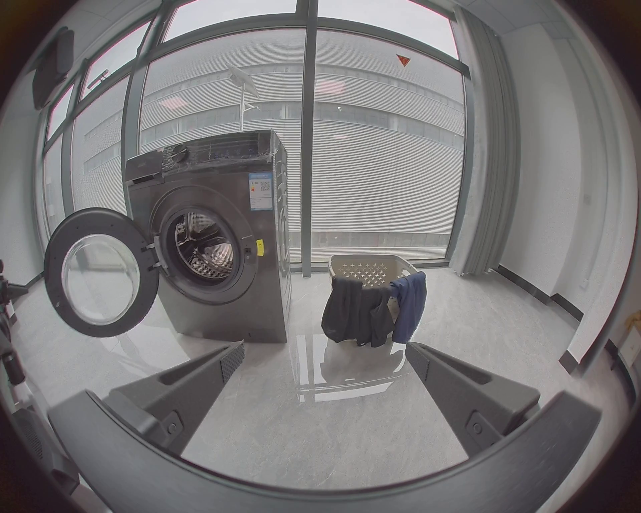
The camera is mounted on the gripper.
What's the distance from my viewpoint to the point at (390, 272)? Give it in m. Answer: 0.870
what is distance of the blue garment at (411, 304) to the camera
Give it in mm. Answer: 611
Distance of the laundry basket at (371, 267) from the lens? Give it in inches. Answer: 34.2
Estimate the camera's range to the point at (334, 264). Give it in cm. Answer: 83.6
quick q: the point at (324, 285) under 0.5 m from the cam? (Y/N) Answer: N
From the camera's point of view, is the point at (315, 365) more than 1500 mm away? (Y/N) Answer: N
